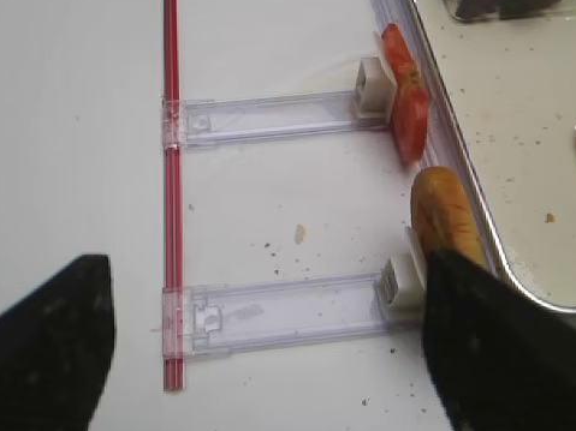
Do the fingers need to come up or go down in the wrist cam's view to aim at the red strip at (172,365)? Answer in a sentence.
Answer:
Seen from the hand camera, aiming at the red strip at (172,365) calls for a shift down.
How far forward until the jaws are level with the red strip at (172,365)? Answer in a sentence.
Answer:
Along where the gripper points, the separation between its tips and the red strip at (172,365) is 15.2 centimetres.
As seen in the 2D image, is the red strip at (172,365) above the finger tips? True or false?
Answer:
False.
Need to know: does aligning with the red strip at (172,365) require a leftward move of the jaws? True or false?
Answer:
true
